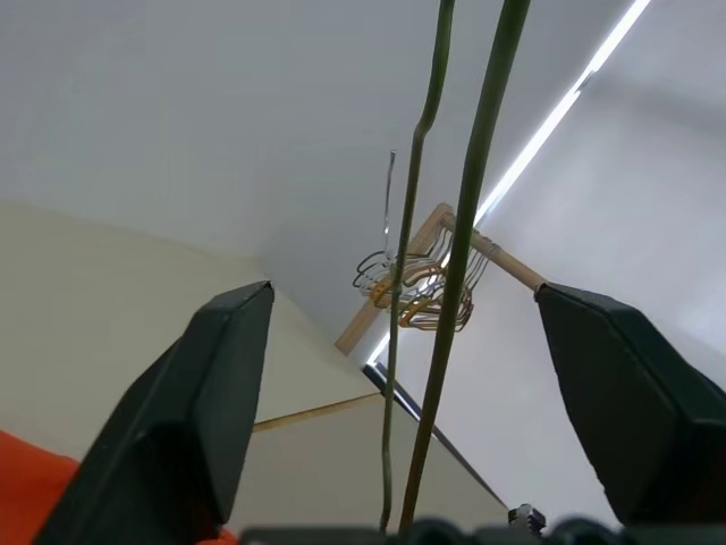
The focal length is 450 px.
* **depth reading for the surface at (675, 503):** 6.4 centimeters
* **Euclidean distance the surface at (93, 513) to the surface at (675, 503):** 7.8 centimeters
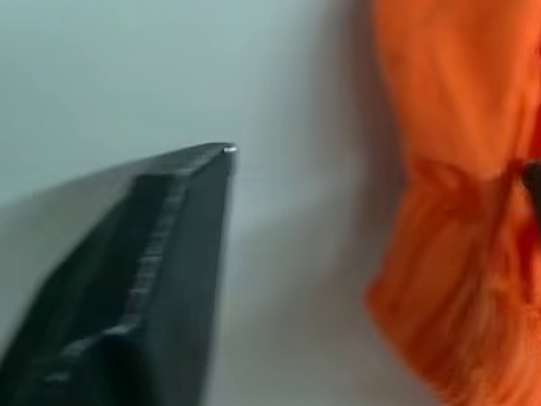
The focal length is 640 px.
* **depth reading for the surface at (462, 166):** 9.8 centimeters
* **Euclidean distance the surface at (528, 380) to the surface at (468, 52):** 5.5 centimeters
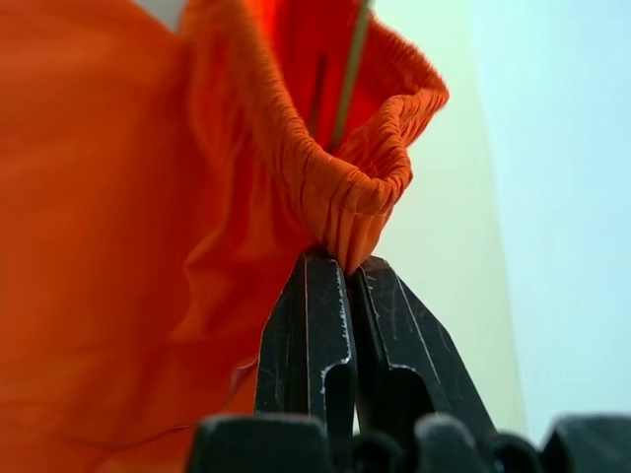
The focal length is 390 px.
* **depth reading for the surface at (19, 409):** 16.1 centimeters
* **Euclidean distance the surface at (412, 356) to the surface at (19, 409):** 17.9 centimeters
